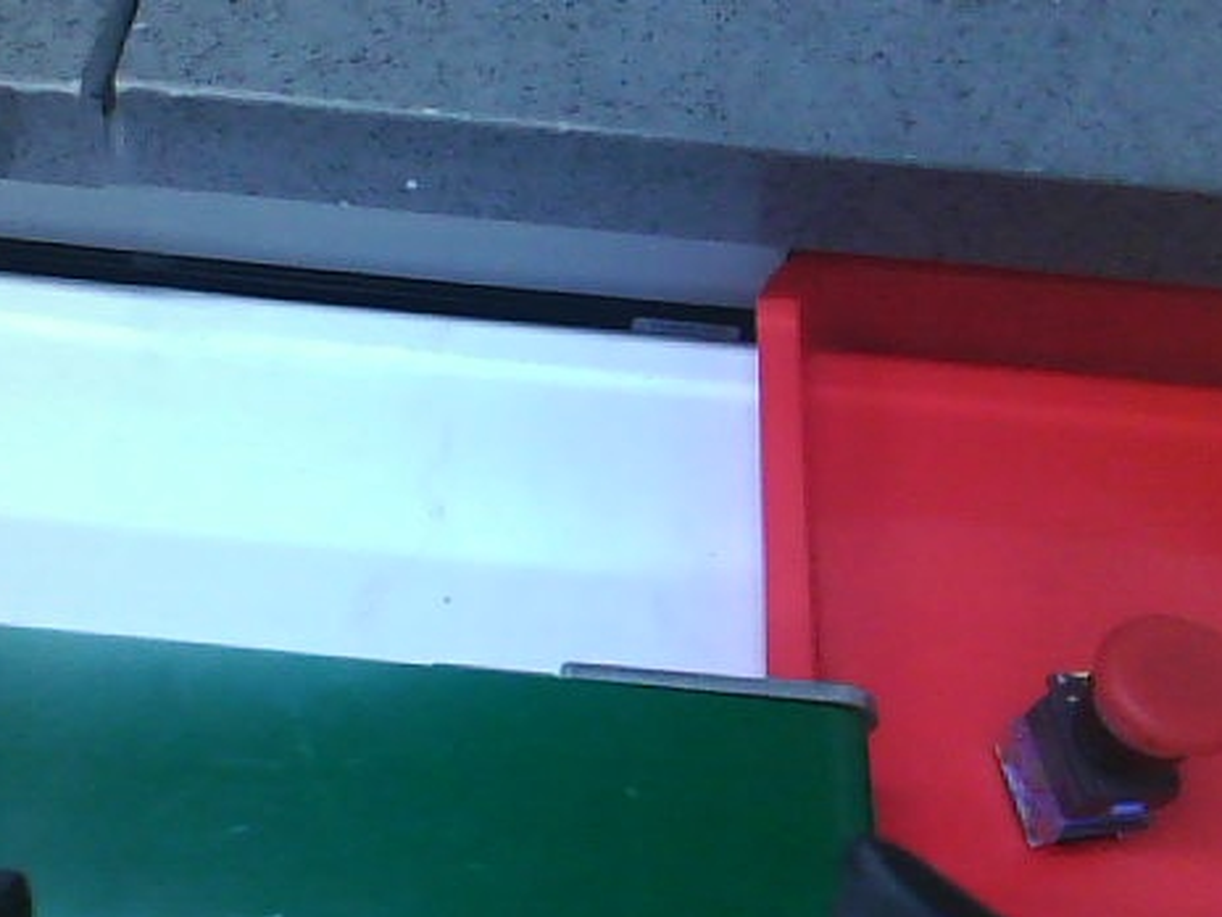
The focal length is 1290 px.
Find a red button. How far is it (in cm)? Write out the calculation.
Pixel: (1173, 683)
Edge pixels: (1175, 617), (1175, 757)
Apparent size = 757 − 617 = 140 px
Physical size ≈ 3.5 cm
Depth = focal length × physical size / apparent size = 1290 × 3.5 / 140 = 32.2 cm
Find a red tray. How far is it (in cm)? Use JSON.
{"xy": [1020, 462], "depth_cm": 44.0}
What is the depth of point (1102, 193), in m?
0.379
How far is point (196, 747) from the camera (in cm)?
31.3
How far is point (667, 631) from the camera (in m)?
0.408
